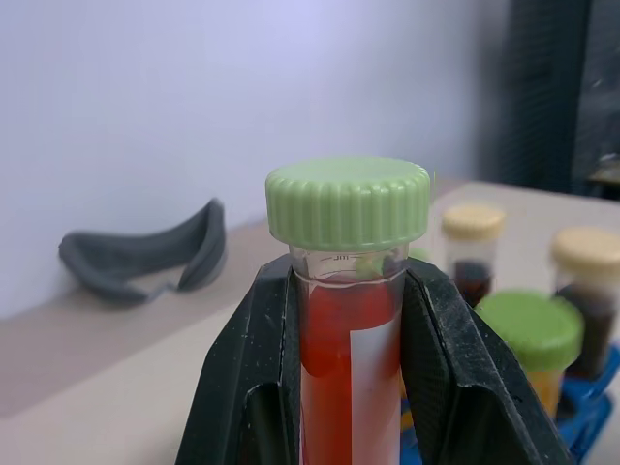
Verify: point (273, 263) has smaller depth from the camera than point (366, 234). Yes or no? no
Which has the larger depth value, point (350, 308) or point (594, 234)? point (594, 234)
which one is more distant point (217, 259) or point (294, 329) point (217, 259)
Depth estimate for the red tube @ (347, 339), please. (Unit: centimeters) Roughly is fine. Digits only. 8
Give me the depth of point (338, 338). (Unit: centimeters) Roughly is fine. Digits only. 8
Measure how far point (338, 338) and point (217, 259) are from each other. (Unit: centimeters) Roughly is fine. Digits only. 41
